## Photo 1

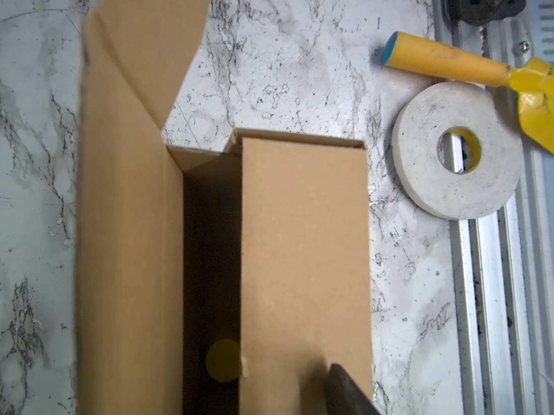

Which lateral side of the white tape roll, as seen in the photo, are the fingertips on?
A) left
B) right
A) left
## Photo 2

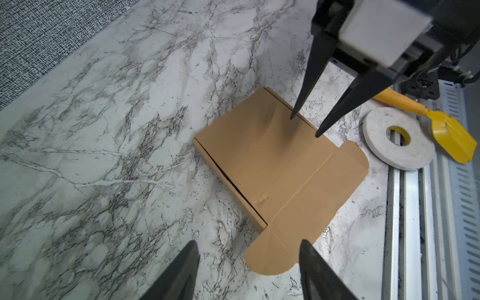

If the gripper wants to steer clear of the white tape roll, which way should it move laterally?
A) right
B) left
B) left
